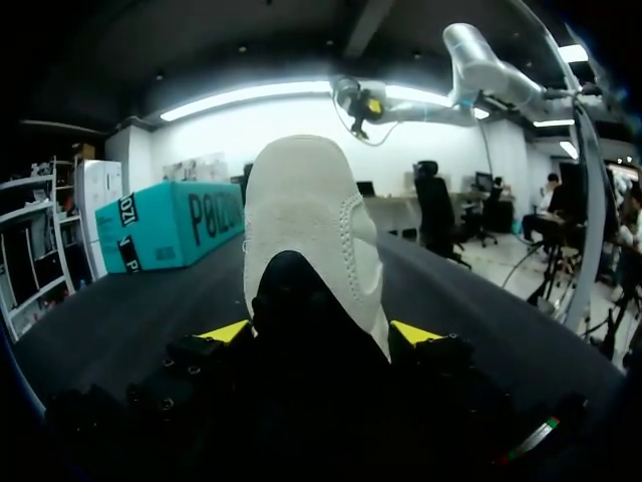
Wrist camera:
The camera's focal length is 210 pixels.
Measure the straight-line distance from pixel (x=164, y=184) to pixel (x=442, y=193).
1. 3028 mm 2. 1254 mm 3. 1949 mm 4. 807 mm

3

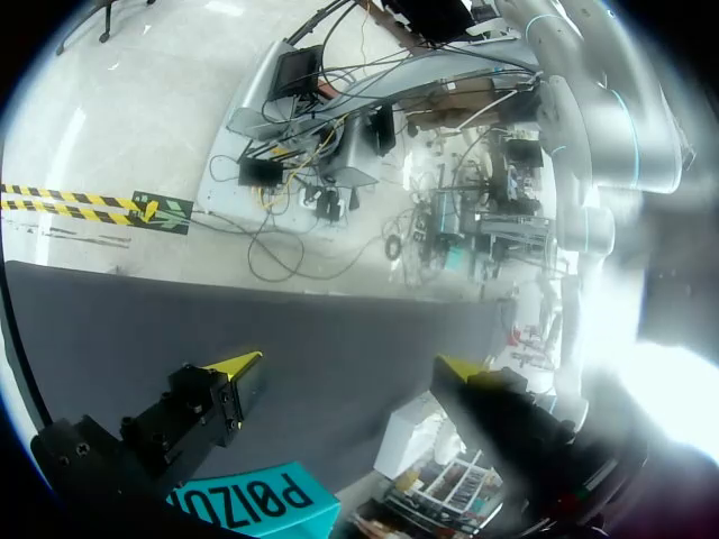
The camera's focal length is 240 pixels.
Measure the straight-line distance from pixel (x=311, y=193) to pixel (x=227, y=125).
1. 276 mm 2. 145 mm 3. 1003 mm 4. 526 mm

4

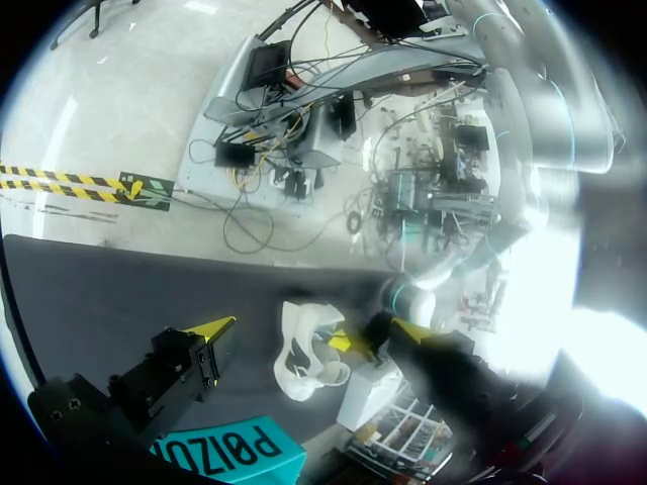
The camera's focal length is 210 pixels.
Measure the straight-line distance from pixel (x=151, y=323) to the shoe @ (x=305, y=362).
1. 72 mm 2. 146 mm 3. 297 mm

3

